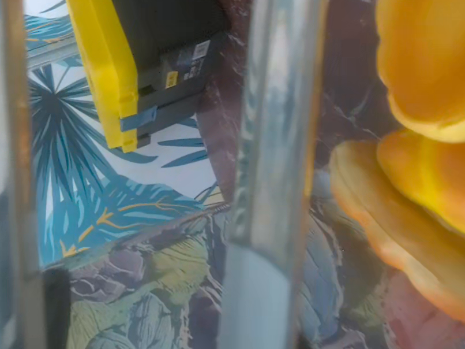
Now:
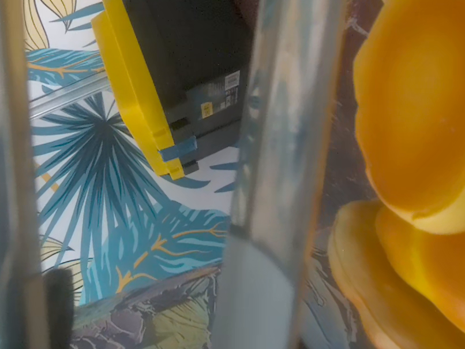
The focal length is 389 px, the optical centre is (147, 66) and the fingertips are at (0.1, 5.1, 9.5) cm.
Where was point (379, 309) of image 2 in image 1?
[385, 220]
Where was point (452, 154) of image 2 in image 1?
out of view
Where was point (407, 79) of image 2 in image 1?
[438, 8]
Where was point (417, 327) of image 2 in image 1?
[421, 232]
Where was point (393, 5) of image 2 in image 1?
out of view
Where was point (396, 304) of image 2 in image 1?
[401, 214]
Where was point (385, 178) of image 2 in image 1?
[409, 98]
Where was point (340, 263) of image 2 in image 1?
[346, 186]
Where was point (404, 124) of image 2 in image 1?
[432, 49]
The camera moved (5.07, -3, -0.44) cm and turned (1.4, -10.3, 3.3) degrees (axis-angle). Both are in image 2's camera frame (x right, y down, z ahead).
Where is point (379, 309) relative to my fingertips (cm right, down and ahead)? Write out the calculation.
Same point in image 1: (385, 220)
Lens distortion: small
Corrected for the turn = (385, 220) rotated by (-1.4, 10.3, -3.3) degrees = (509, 236)
Shift in x = 509 - 379 = 130 px
Pixels from centre = 509 - 147 = 362 px
Depth = (focal length * move right - pixels from centre * move ahead) / shift = (389 * 5.07 - 362 * (-0.44)) / 130 = (1972.23 - (-159.28)) / 130 = 2131.51 / 130 = 16.4 cm
Right of the camera: about 9.8 cm
Down from the camera: about 9.6 cm
Offset = (right, down, depth) - fingertips = (9.8, 9.6, 16.4) - (0.1, 5.1, 9.5) = (9.7, 4.5, 6.9) cm
Between the fingers? no
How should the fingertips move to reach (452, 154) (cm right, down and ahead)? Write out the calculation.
Same point in image 1: out of view, so can't triangulate
Estimated depth: about 12.2 cm
Right of the camera: about 9.6 cm
Down from the camera: about 2.6 cm
Offset = (right, down, depth) - fingertips = (9.6, 2.6, 12.2) - (0.1, 5.1, 9.5) = (9.5, -2.5, 2.7) cm
Between the fingers? no
